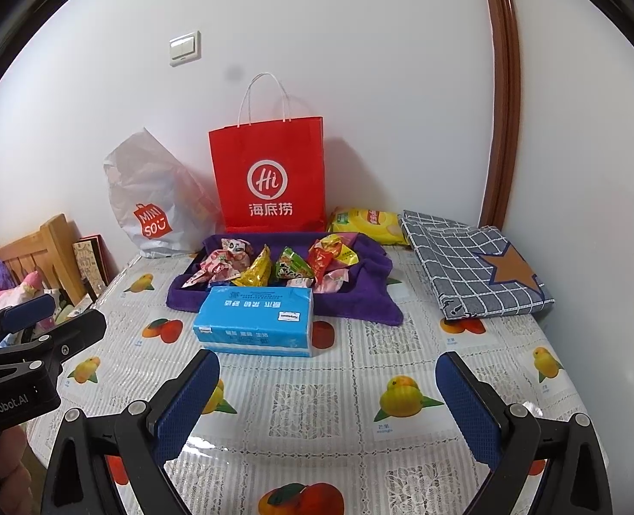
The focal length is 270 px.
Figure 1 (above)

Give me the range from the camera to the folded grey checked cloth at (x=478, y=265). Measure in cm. 47.0 centimeters
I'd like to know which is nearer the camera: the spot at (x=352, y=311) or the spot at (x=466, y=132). The spot at (x=352, y=311)
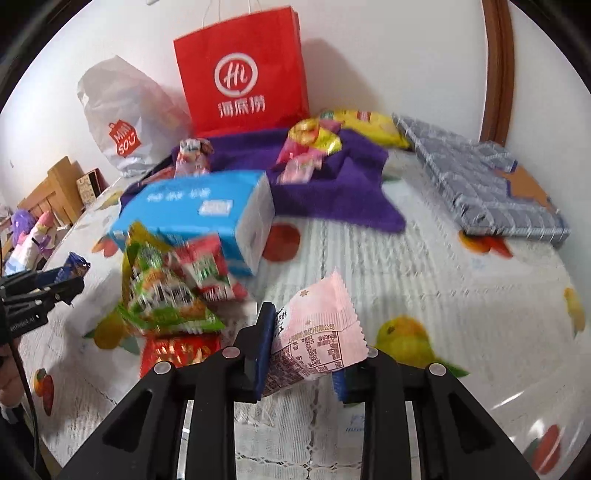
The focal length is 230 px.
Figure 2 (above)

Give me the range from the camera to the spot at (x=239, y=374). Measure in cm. 7.0 centimeters
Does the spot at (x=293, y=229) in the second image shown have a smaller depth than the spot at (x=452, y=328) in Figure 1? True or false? True
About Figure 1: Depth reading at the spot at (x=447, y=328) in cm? 35.3 centimeters
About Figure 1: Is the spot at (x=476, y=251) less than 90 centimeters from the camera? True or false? True
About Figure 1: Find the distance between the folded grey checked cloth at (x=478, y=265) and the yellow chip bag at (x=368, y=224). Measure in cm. 25.5 centimeters
